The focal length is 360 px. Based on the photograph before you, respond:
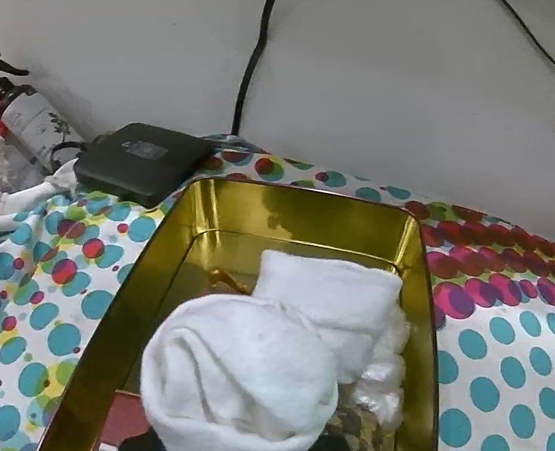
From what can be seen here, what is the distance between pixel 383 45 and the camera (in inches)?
10.89

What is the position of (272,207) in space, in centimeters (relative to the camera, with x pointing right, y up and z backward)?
(-0.3, 1.3, -25.0)

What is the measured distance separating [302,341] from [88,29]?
1.306 ft

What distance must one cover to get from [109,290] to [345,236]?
17.1cm

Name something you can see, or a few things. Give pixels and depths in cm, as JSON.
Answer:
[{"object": "open gold tin", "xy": [428, 328], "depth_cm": 16.2}, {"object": "rolled white towel", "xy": [245, 375], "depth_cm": 7.4}, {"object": "black box", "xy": [145, 160], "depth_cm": 32.3}]

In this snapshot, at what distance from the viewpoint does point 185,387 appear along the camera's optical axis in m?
0.074

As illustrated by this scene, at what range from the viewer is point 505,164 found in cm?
30.1

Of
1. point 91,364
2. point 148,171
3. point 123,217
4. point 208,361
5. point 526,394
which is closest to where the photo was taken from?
point 208,361

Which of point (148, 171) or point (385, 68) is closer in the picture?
point (385, 68)

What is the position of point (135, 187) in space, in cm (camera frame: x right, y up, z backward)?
(-12.1, 3.7, -29.7)

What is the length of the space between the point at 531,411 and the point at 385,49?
0.968ft

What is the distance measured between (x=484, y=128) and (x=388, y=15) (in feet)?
0.422

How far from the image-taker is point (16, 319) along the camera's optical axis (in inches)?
8.15

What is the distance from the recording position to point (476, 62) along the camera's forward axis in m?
0.257

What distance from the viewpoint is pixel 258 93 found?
1.107 feet

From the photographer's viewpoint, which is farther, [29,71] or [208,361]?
[29,71]

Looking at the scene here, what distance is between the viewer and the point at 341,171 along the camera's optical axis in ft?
1.186

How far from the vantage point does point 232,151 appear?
36.4 cm
